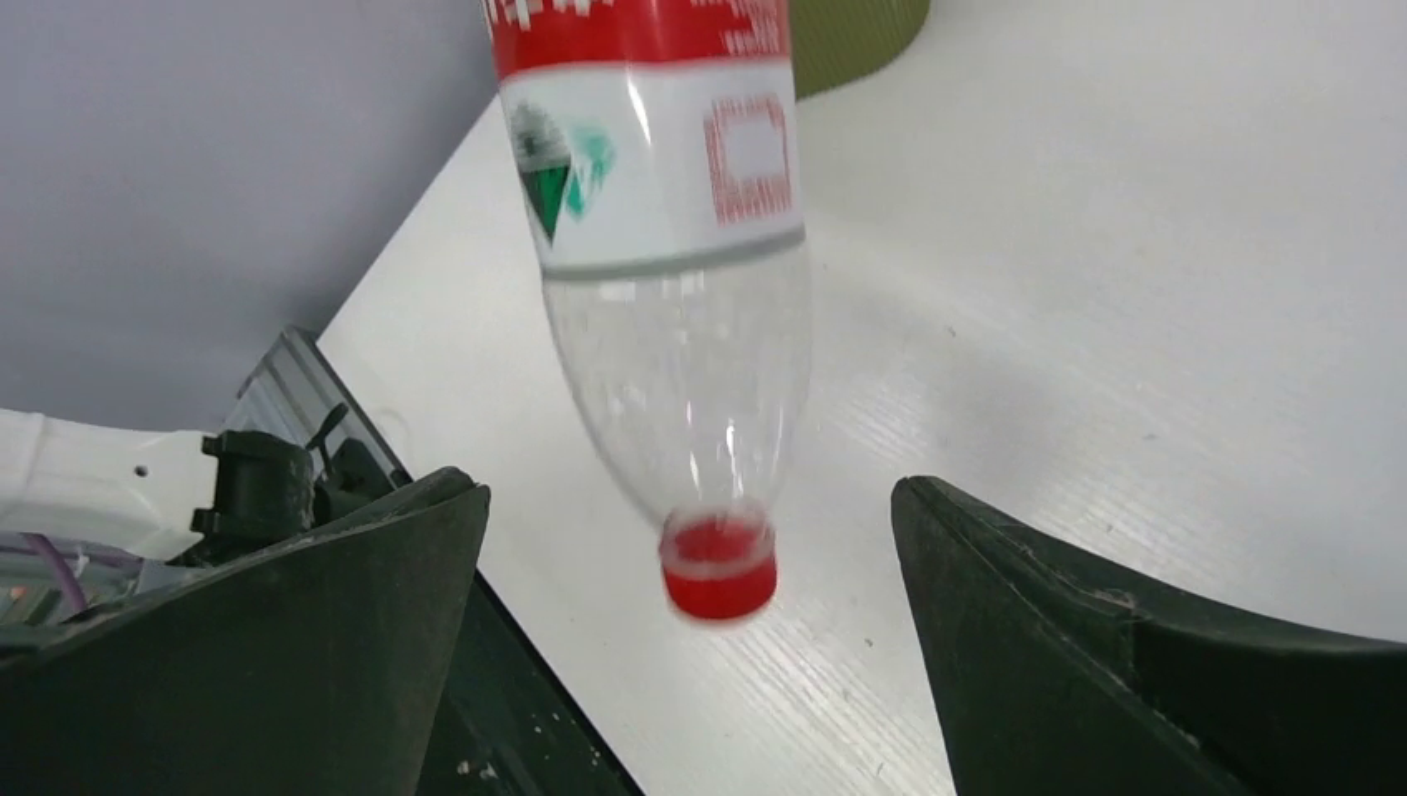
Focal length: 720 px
If the fingers spread to 5 centimeters, is the red cap at pixel (x=715, y=546) narrow enough for them? Format: JSON
Answer:
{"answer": true}
Down or up in the picture: which way must the red cap at pixel (x=715, y=546) go to end up at the red label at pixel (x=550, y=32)? Format: JSON
Answer:
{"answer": "up"}
